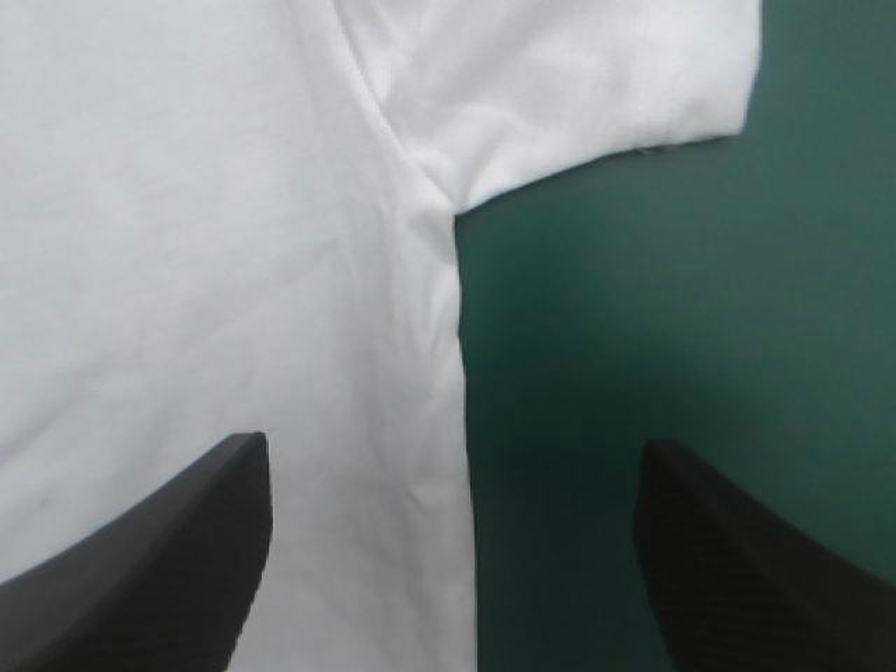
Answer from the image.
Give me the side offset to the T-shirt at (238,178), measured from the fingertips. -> My estimate is 5 centimetres to the left.
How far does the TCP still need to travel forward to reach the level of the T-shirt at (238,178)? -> Around 5 centimetres forward.
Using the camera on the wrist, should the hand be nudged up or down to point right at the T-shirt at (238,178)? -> In the picture, up.
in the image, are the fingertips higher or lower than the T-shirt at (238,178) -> In the image, the fingertips appear lower than the T-shirt at (238,178).
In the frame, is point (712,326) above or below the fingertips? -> Point (712,326) appears above the fingertips in the frame.
